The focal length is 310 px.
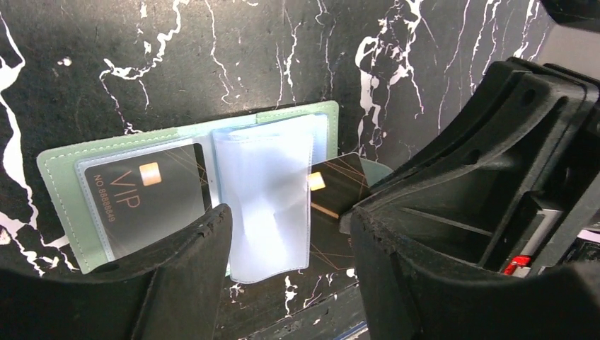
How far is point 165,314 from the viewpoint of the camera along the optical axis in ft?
0.24

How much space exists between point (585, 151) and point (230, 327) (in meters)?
0.23

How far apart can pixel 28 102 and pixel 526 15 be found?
37.4 centimetres

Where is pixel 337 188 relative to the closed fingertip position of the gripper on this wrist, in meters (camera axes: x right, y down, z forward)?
(0.027, -0.009, 0.024)

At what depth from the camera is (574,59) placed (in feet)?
1.02

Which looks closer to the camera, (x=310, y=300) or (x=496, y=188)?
(x=496, y=188)

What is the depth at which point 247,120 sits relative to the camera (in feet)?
0.56

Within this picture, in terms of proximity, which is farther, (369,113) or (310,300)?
(310,300)

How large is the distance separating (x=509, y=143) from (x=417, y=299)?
0.10 meters

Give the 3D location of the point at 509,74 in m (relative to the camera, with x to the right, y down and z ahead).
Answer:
(0.101, -0.046, 0.142)

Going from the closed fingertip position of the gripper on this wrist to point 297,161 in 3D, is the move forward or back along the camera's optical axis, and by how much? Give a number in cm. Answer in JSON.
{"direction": "forward", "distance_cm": 2.9}

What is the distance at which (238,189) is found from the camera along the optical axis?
6.72 inches

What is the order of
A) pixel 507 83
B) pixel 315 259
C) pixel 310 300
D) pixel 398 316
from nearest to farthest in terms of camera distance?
pixel 398 316 < pixel 507 83 < pixel 315 259 < pixel 310 300

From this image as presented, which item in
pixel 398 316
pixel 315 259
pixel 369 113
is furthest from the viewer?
pixel 369 113

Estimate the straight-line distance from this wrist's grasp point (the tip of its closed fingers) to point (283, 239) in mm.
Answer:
45

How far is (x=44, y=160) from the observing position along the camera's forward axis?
132mm

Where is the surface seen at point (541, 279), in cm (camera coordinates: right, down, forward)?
(3.2, 1.4, 3.9)

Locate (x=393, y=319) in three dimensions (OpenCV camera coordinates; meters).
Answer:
(0.028, 0.041, 0.085)

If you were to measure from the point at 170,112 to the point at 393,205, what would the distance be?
0.417ft

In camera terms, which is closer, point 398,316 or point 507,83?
point 398,316

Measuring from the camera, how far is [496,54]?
276mm

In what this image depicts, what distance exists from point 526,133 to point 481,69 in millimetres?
179

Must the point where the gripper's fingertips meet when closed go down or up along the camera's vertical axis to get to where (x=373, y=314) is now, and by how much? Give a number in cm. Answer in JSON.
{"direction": "down", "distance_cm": 3.2}

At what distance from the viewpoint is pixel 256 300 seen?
0.23 m

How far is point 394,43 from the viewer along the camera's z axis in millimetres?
209

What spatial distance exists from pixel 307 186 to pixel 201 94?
2.99 inches

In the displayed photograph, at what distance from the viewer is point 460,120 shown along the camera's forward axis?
0.16 meters
